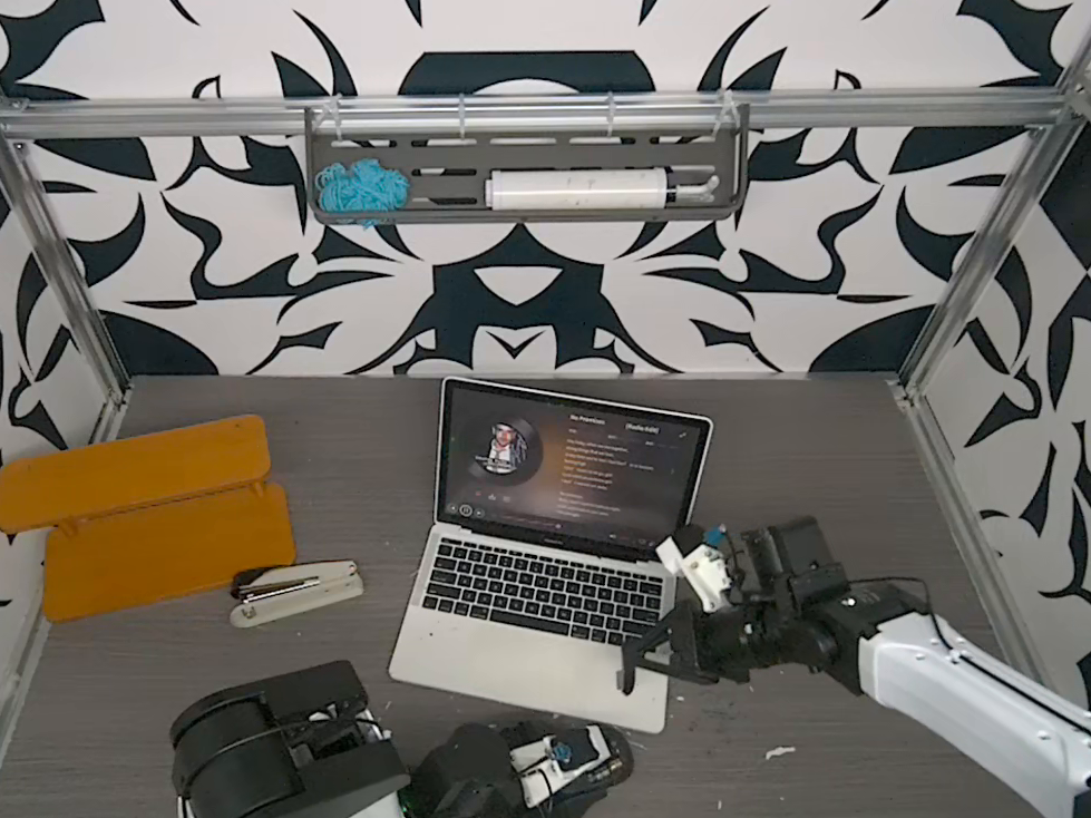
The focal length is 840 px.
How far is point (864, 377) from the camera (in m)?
1.247
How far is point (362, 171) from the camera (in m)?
0.926
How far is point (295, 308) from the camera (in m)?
1.165
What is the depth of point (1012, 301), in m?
1.058
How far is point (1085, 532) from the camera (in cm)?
93.8
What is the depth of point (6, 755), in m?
0.884
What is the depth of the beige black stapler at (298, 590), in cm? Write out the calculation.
Real size ≈ 14.8 cm
Endpoints: (234, 599), (362, 582)
Size in the image = √((362 − 234)² + (599 − 582)²) = 129 px
Depth = focal length × real size / size in the image = 840 × 14.8 / 129 = 96.4 cm
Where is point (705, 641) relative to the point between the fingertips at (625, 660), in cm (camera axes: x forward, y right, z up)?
-7.6, 5.8, 3.5
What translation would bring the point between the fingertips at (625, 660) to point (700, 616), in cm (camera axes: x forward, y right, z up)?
-6.9, 5.4, 5.5
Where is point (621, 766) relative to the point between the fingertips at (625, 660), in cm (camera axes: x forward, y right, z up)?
2.4, 0.0, -11.2
